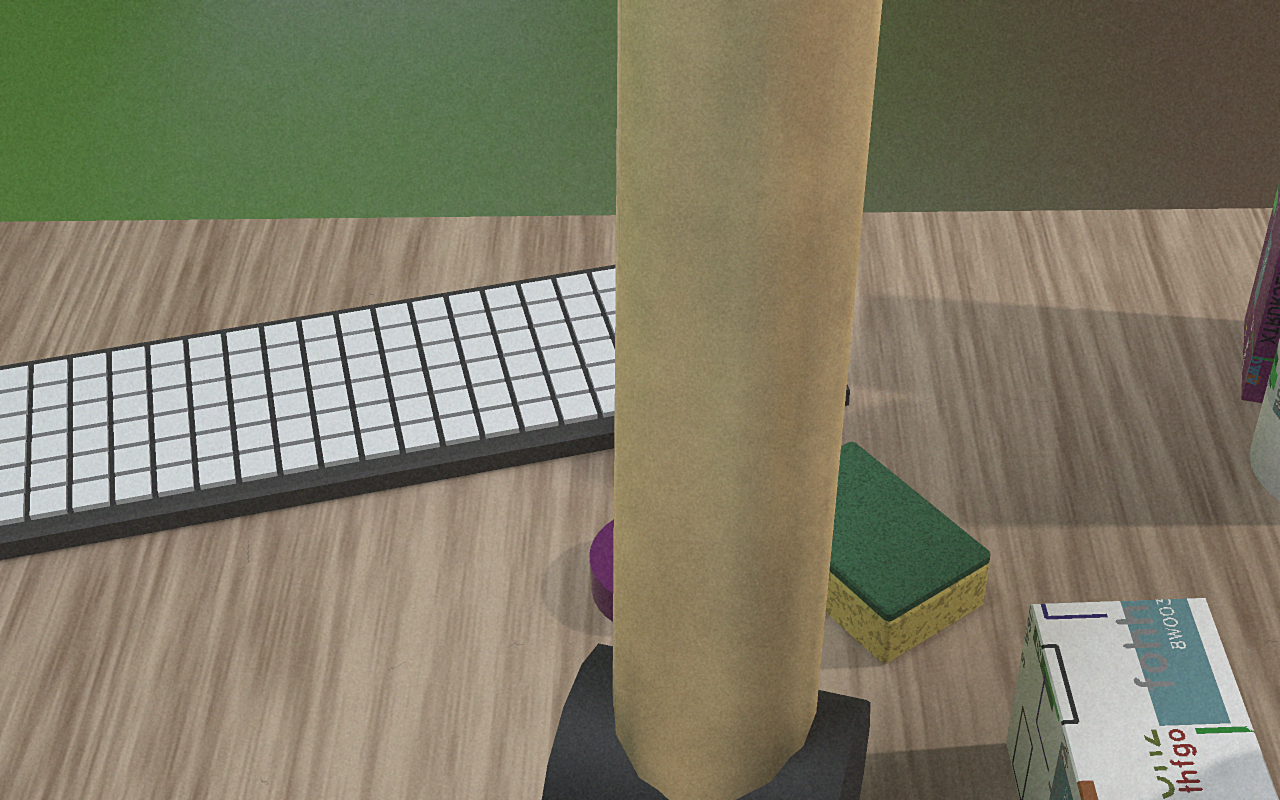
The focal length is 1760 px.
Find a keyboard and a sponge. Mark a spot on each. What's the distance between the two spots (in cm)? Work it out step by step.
Keyboard: at (304, 410), depth ≈ 84.6 cm
Sponge: at (897, 561), depth ≈ 73.9 cm
Offset across the image ≈ 27.6 cm
Depth offset = 84.6 − 73.9 = 10.7 cm
Total distance = √(offset across the image² + depth offset²) = √(27.6² + 10.7²) = 29.6 cm
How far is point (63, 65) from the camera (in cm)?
249.0
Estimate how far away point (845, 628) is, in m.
0.751
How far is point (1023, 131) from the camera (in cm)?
229.6
